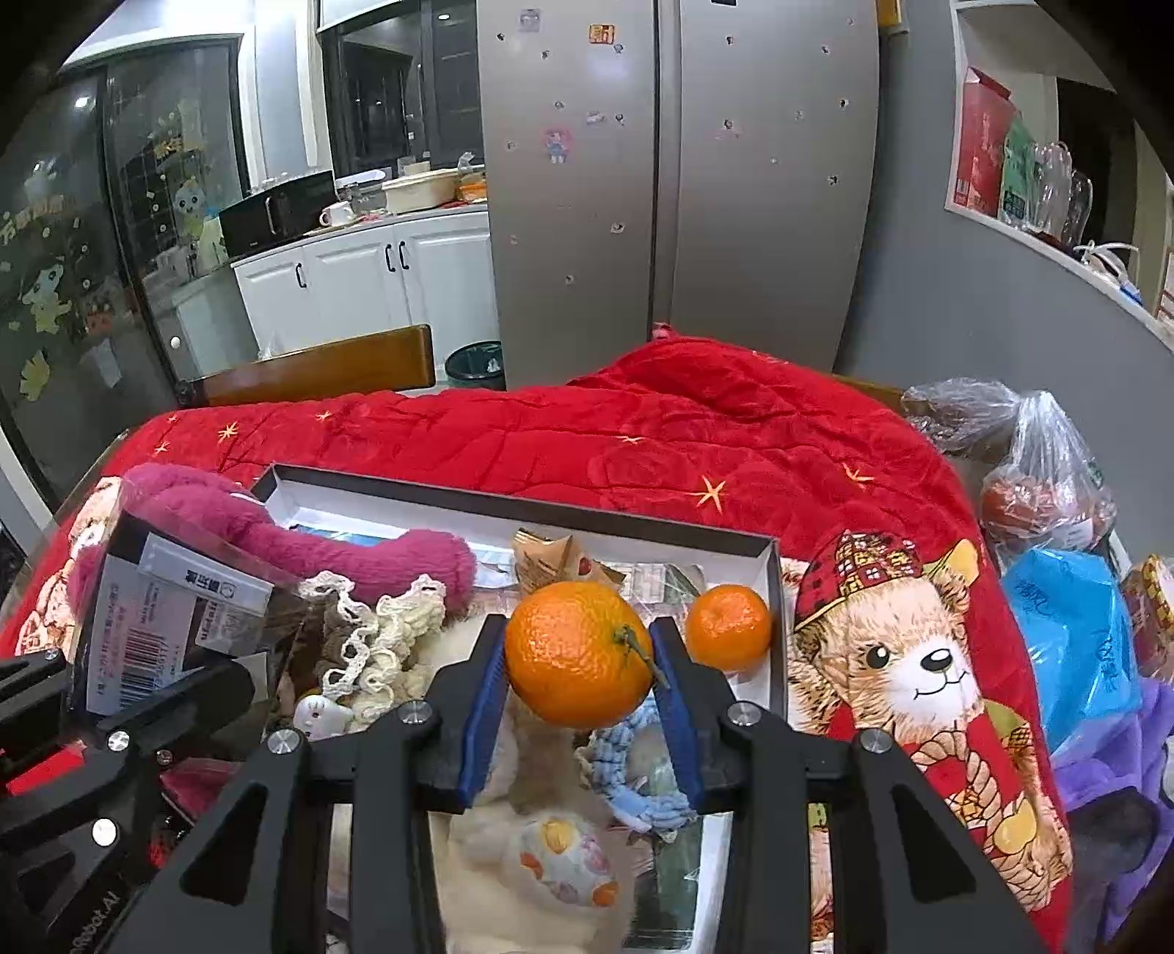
Could you tell me whether the large orange at <577, 652> would fit into a gap 0.02 m wide? (Y/N)

N

what is distance of the smaller orange at <728, 627> to the camera
A rough figure will do.

0.17 m

In three-dimensional space, how far apart are the shallow box at <771, 587> and the large orange at <577, 652>? A rough figure will do.

0.13 m

Pick the farther one: the large orange at <577, 652> or the red blanket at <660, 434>.

The red blanket

